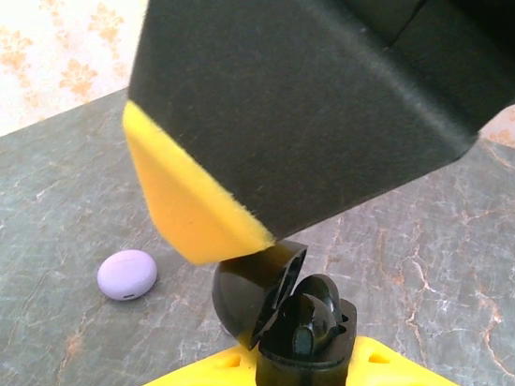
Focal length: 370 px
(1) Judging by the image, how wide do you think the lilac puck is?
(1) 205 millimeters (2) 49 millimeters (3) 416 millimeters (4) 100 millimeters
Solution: (2)
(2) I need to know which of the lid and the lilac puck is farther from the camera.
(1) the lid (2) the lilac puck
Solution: (2)
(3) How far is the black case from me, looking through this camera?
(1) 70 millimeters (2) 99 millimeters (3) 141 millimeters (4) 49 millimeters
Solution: (1)
